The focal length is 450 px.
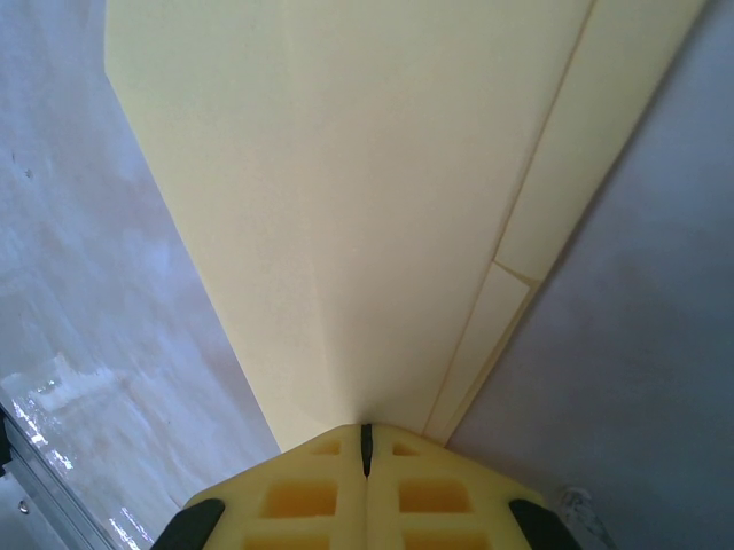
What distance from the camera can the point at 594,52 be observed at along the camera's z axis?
5.2cm

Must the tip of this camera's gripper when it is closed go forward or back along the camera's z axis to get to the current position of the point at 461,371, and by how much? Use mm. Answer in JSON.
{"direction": "back", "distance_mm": 17}

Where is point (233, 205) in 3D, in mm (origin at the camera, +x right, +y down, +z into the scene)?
(-28, -16, 96)

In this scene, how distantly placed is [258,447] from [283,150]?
7.9 centimetres

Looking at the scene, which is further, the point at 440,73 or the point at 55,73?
the point at 55,73

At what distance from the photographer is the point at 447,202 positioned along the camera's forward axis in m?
0.068

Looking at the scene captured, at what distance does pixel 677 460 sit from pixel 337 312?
2.30 inches

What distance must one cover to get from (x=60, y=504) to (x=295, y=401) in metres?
0.247

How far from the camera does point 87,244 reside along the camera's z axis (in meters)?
0.139

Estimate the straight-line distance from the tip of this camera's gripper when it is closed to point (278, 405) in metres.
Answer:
0.027

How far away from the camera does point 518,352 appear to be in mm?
70

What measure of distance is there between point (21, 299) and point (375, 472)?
0.191 m

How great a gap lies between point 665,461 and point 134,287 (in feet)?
0.429

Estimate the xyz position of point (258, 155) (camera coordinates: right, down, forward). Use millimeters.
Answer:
(-21, -24, 87)

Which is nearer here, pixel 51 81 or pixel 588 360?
pixel 588 360

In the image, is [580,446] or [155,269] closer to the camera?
[580,446]

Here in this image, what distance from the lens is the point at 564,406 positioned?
6.8 centimetres

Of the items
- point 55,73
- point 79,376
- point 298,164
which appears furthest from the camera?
point 79,376

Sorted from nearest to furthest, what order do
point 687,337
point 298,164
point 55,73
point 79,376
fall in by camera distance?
1. point 687,337
2. point 298,164
3. point 55,73
4. point 79,376

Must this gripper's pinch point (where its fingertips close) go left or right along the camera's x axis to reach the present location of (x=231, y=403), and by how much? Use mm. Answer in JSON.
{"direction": "left", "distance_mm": 37}

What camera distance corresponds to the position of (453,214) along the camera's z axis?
68 mm

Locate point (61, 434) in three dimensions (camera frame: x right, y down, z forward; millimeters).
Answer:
(-148, 75, 216)

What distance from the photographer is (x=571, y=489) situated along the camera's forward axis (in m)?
0.072

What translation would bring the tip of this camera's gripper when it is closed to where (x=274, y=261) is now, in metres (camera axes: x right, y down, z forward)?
(-0.020, -0.039, 0.000)

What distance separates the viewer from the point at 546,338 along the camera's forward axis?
6.6 centimetres

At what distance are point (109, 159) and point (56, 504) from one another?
251 millimetres

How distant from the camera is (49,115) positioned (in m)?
0.127
